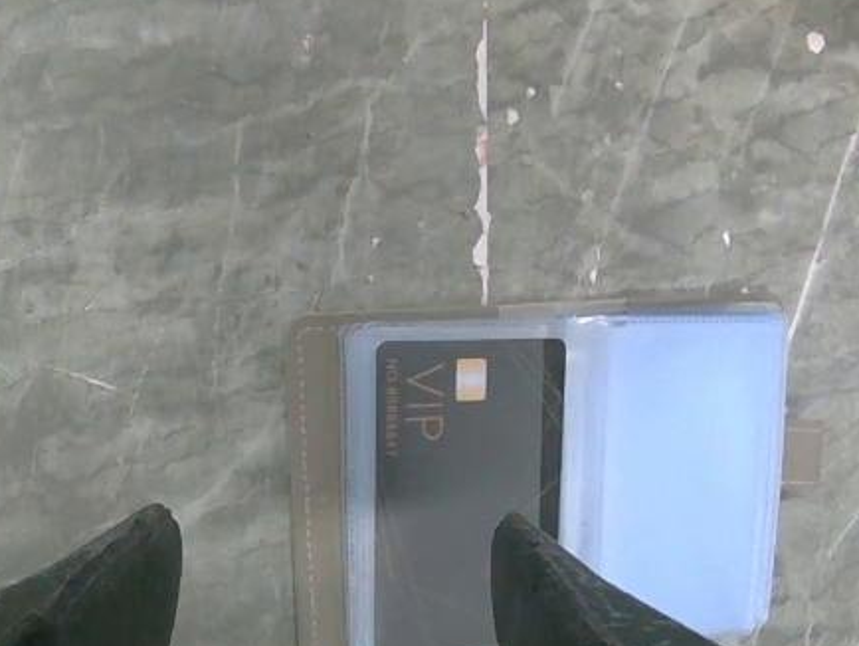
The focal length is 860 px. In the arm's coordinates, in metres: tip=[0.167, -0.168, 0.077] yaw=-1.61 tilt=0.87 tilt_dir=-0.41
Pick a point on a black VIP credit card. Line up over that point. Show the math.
Black VIP credit card: pixel (466, 393)
Spot straight below the gripper: (232, 466)
Gap right in the picture ≈ 0.058 m
Gap up in the picture ≈ 0.018 m
Picture right, in the arm's axes = (cos(yaw), sin(yaw)) = (cos(-1.61), sin(-1.61)) = (-0.039, -0.999)
Picture up, in the arm's axes = (-sin(yaw), cos(yaw)) = (0.999, -0.039)
Move = gap right × picture right + gap up × picture up = 0.058 × (-0.039, -0.999) + 0.018 × (0.999, -0.039) = (0.016, -0.059) m
Goal = tip + move = (0.167, -0.168) + (0.016, -0.059) = (0.183, -0.227) m
Length of the move = √(0.016² + (-0.059)²) = 0.061 m
Already lined up (within 0.02 m)? 0.061 ≥ 0.02, so no
